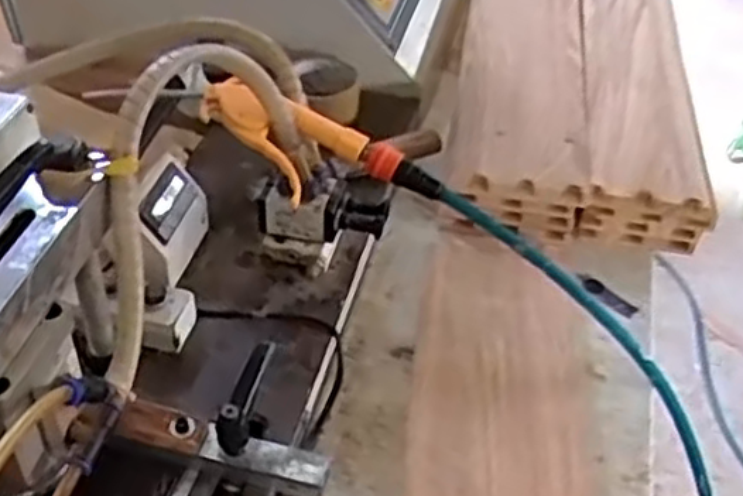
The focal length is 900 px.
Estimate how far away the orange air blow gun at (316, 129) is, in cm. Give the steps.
Opposite edges: (202, 101), (413, 188)
Real size ≈ 17.2 cm
Apparent size = sqrt((413 - 202)^2 + (188 - 101)^2) = 228 px
Depth = focal length * real size / apparent size = 900 * 17.2 / 228 = 67.9 cm
